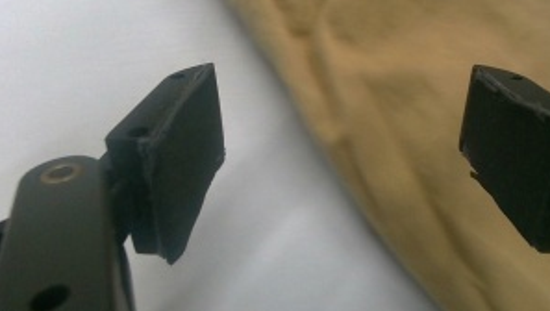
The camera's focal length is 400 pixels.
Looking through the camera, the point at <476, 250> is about 111 mm away.
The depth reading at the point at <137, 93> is 147 mm.
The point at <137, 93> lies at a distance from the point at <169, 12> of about 38 mm.
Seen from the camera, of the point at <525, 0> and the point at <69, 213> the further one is the point at <525, 0>.
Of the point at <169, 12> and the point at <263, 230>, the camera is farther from the point at <169, 12>.
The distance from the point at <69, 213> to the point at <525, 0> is 192 mm.
